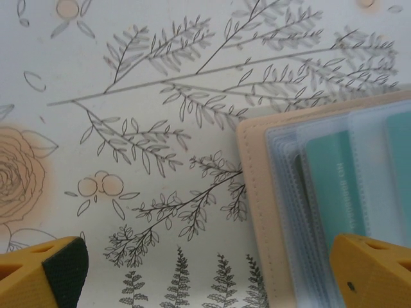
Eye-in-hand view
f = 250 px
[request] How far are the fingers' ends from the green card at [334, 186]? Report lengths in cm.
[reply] Close to 5.6 centimeters.
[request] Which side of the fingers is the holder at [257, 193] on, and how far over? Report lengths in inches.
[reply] Close to 0.9 inches right.
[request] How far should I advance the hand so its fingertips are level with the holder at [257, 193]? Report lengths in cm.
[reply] 2.4 centimeters more.
